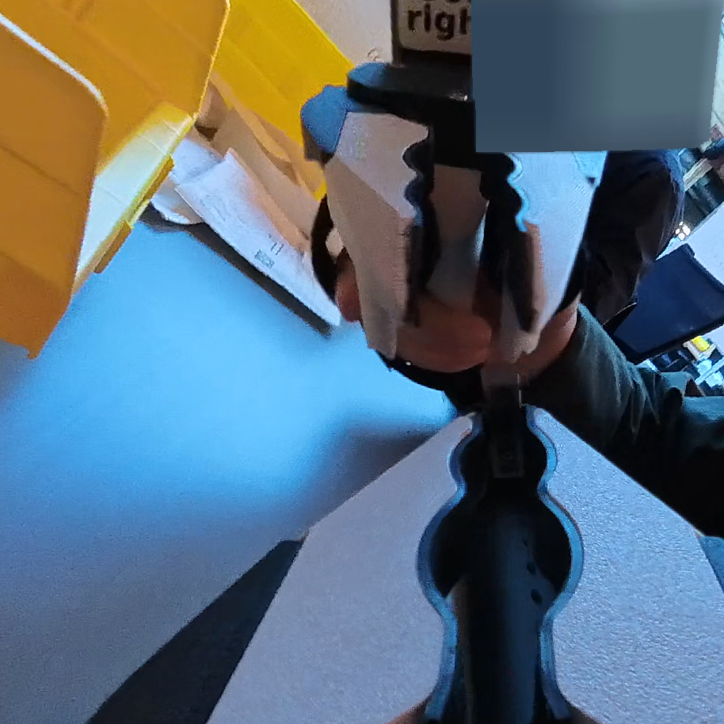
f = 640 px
**Quick one: how much further out is the spot at column 624, row 325 than the spot at column 224, row 482, in inches? Return JSON.**
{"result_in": 42.4}

**I want to know how far the spot at column 151, row 304 is from the camera. Use inches. Return JSON.**
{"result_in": 12.4}

**So which is further, the spot at column 720, row 344 or the spot at column 404, row 54? Return JSON.**
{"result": "spot at column 720, row 344"}

**Depth estimate for the spot at column 410, row 675, please. Use inches. Return JSON.**
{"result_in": 2.8}

**Calculate the distance from the spot at column 410, row 675 to the spot at column 151, row 304. Use inches. Return JSON.**
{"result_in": 10.5}

**How far does the camera sit from the spot at column 401, row 83, in inches? Return JSON.**
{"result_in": 9.2}

**So how far is the spot at column 401, row 83 from the spot at column 404, row 54, in inches? Return JSON.**
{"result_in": 1.4}

